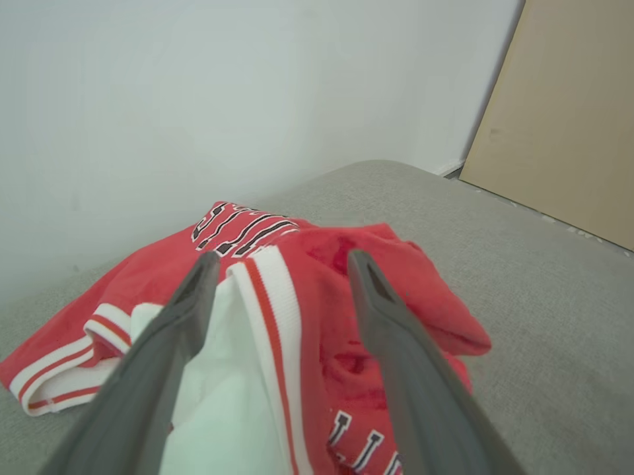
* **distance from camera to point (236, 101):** 47.6 cm
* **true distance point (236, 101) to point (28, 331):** 39.9 cm
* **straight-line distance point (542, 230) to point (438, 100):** 61.2 cm
